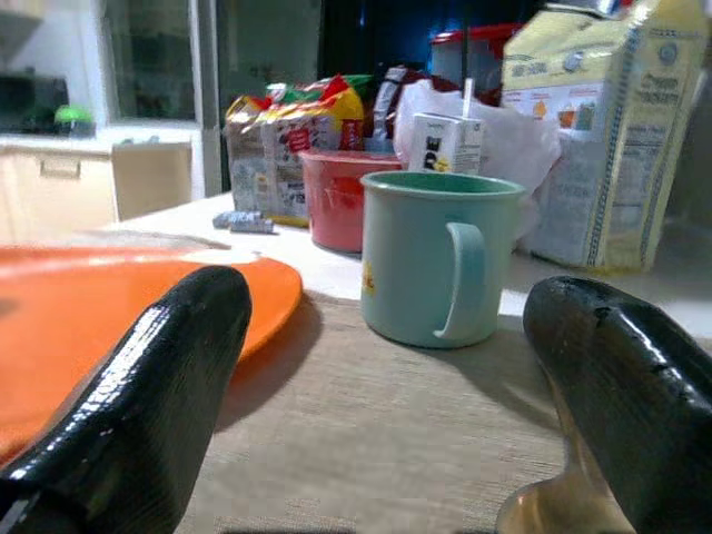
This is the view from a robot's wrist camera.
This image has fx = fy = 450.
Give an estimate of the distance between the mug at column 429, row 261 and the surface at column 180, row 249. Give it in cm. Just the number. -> 23.7
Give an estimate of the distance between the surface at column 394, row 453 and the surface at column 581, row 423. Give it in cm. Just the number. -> 8.3
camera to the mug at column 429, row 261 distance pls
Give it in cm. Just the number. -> 21.0
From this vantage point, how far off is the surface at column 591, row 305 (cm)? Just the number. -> 7.9
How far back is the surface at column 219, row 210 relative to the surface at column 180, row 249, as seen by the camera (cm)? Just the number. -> 20.0
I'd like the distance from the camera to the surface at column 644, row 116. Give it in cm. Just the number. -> 33.3
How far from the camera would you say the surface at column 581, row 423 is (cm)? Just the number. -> 8.4
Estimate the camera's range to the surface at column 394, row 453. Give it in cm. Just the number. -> 15.3
